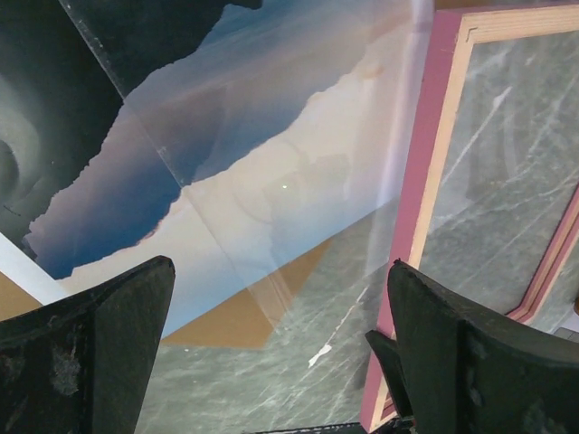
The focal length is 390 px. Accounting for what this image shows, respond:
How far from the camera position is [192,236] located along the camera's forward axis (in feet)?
0.85

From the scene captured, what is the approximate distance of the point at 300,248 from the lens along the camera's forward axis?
30.9 cm

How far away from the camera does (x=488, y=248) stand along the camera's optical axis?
0.45 metres

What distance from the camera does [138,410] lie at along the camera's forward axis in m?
0.12

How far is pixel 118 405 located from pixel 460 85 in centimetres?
24.0

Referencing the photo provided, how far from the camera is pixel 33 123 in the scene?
184 millimetres

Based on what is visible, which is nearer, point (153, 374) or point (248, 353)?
point (153, 374)

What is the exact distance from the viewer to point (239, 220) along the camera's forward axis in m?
0.27

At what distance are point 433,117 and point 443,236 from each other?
18.6 cm

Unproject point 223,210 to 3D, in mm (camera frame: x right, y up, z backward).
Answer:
(-43, 4, -258)

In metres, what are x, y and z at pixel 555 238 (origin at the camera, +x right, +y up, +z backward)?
(0.357, -0.029, -0.513)

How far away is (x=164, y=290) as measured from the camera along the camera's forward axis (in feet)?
0.46

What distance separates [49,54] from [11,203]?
0.08m

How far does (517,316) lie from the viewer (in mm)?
595

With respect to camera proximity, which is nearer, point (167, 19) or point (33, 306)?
point (167, 19)

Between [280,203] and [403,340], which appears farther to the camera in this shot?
[280,203]

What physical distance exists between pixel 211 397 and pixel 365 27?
0.33 m
